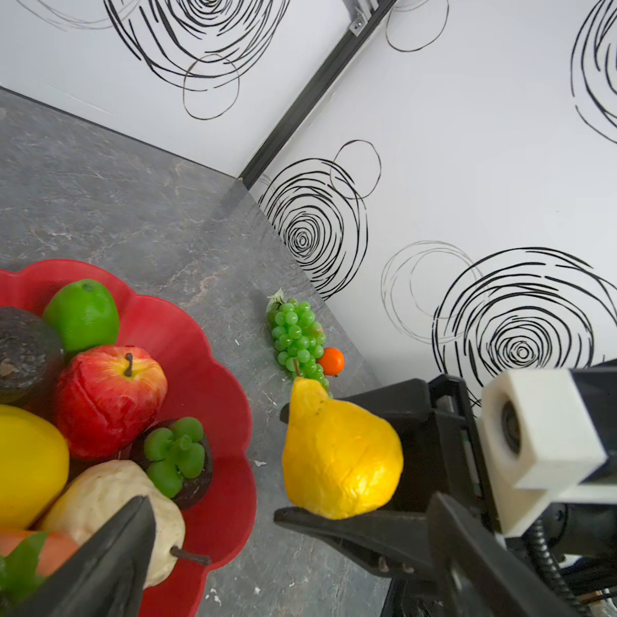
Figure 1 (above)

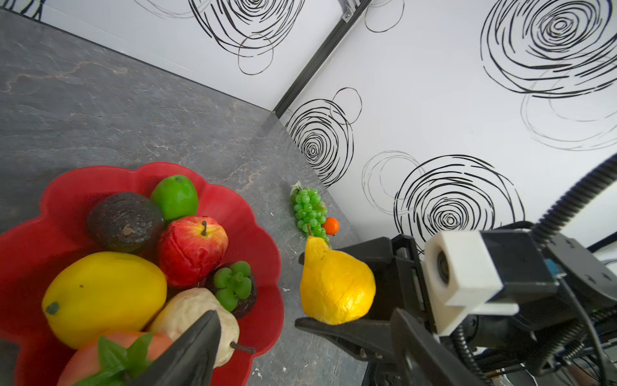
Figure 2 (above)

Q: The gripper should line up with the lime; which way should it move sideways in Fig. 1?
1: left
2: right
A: 1: left
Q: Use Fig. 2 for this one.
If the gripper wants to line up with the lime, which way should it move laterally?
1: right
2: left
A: 2: left
